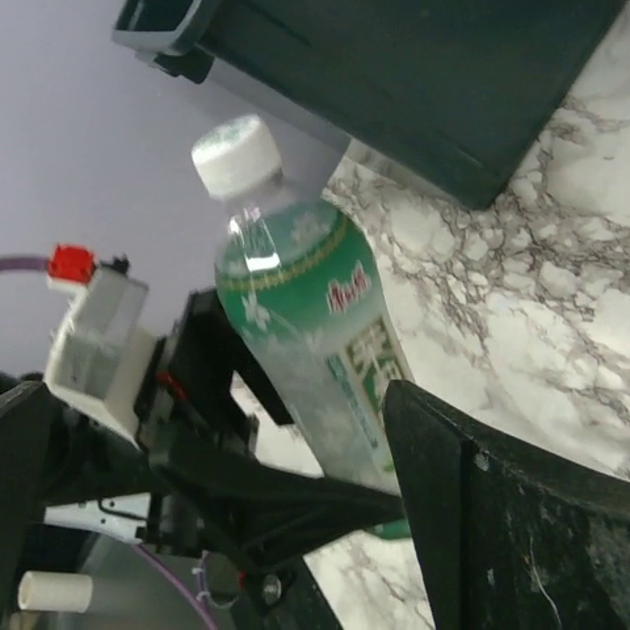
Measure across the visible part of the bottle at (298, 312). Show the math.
Real span ≈ 5.9 cm
Edges: (238, 332), (380, 285)
Span in pixels = √((380 - 238)² + (332 - 285)²) = 150 px
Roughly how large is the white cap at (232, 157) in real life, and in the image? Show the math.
Real span ≈ 3.0 cm
Edges: (200, 174), (272, 138)
Span in pixels = √((272 - 200)² + (174 - 138)²) = 80 px
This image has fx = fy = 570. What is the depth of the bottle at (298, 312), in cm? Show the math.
Distance from the camera = focal length · real span / span in pixels = 570 · 5.9 / 150 = 22.4 cm
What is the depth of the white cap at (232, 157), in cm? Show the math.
Distance from the camera = focal length · real span / span in pixels = 570 · 3.0 / 80 = 21.4 cm
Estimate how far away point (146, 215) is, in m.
0.765
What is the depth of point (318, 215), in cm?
21.5
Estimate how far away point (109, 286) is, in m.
0.236
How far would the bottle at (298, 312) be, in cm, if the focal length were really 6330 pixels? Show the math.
Distance from the camera = focal length · real span / span in pixels = 6330 · 5.9 / 150 = 249.0 cm
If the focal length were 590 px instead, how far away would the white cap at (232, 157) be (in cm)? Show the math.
Distance from the camera = focal length · real span / span in pixels = 590 · 3.0 / 80 = 22.1 cm
